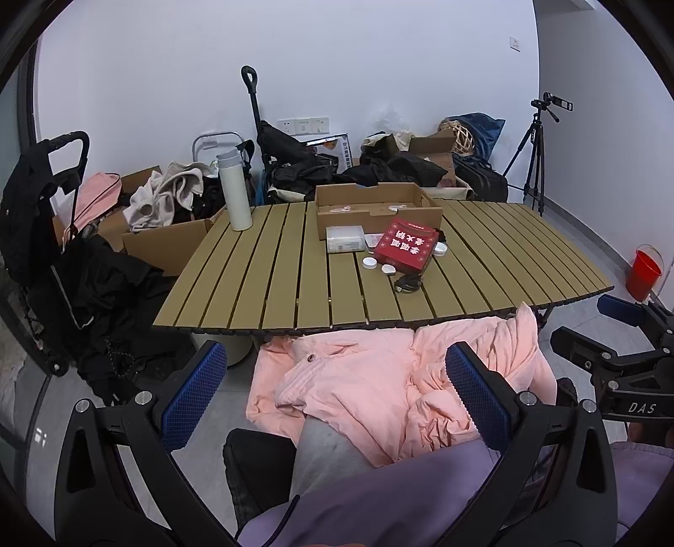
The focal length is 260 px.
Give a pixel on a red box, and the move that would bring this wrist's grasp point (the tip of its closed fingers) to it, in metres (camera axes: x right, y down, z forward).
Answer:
(407, 248), offset (0.143, -0.074, 0.368)

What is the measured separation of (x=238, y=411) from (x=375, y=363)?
66.9cm

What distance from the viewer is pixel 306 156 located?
3.298 ft

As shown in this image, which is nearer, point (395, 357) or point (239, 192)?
point (395, 357)

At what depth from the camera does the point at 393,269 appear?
49.8cm

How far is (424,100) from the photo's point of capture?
1052mm

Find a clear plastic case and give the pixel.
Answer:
(344,239)

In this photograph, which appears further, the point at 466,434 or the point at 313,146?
the point at 313,146

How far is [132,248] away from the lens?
2.426 feet

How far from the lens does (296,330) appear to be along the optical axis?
0.401 meters

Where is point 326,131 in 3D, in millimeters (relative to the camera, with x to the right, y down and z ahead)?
(-40, -672, 1150)

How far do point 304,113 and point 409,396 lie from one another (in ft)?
4.035

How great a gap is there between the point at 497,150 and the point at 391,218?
1169 millimetres

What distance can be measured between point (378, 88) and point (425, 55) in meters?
0.330

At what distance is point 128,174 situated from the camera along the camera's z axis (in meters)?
1.092

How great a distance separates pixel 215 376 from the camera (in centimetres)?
9.3

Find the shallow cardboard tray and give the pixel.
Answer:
(375, 211)

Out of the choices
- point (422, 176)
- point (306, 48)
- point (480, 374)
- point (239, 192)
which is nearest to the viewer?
point (480, 374)

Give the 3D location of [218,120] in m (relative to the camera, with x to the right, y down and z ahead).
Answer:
(-0.579, -0.740, 1.045)

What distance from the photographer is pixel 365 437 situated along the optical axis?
22.0 centimetres

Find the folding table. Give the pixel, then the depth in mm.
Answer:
[261, 269], 529 mm
